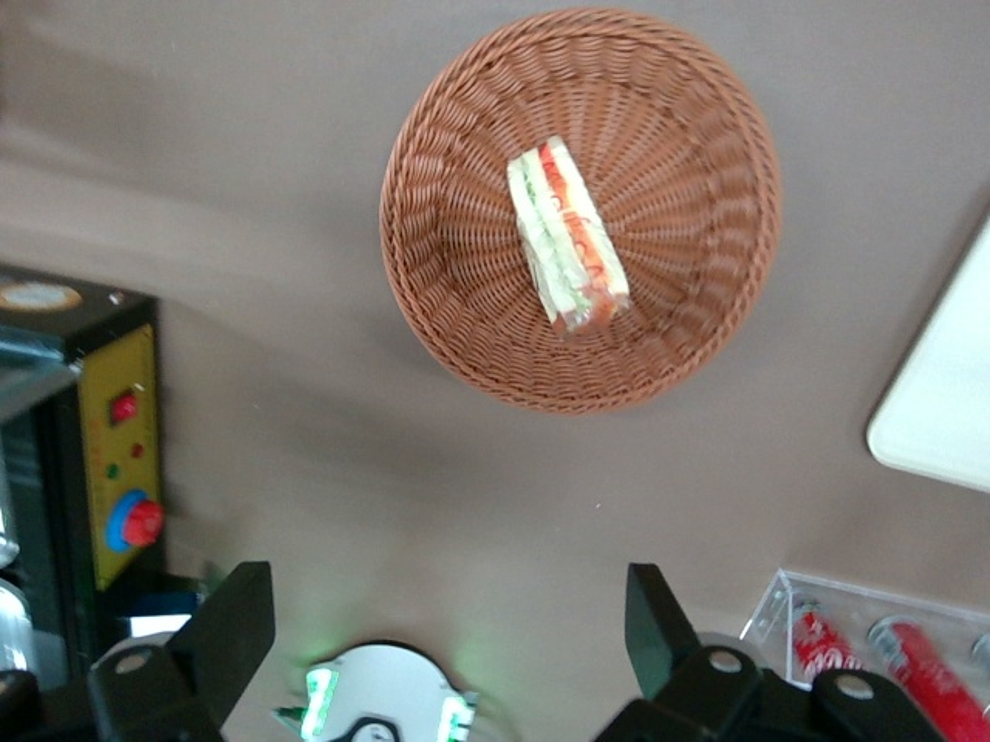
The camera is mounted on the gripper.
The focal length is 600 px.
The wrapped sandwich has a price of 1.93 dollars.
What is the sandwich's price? The sandwich's price is 1.93 dollars.
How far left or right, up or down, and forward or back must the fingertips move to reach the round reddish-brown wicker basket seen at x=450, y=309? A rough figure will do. left by 3 cm, up by 5 cm, forward by 35 cm
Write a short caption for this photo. A robot gripper hovers over a table with a wrapped sandwich in a woven basket and red cans in a clear bin.
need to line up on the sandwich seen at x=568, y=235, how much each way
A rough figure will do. right by 6 cm, up by 11 cm
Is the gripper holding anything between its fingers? No, the gripper's fingers are open with nothing held between them.
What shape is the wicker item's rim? Its rim is round.
